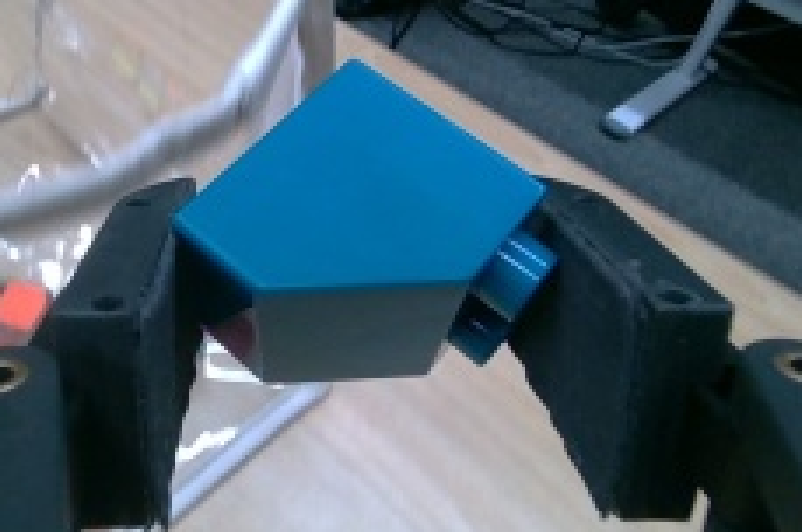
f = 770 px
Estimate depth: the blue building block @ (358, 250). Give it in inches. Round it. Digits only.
3

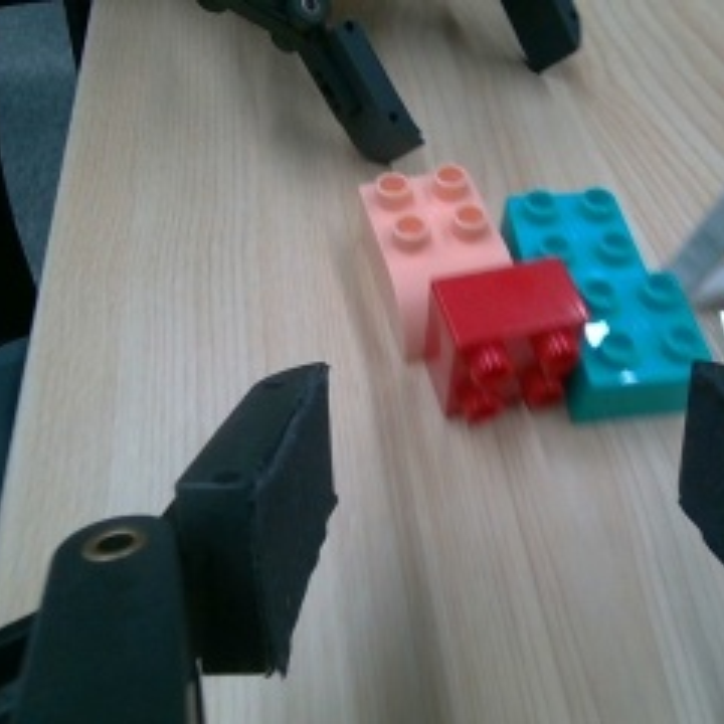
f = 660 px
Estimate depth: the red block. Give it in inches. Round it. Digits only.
6

